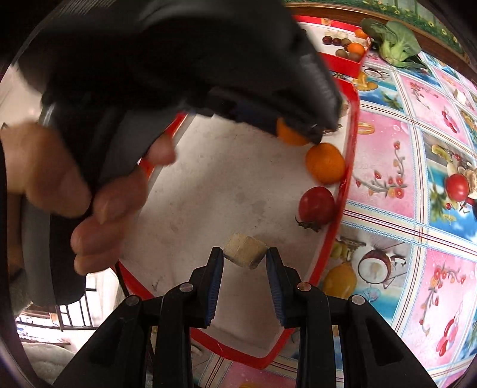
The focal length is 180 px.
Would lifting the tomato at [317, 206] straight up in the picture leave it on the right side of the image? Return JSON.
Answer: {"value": "yes"}
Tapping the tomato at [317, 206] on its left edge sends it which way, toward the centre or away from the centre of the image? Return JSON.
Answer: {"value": "away from the centre"}
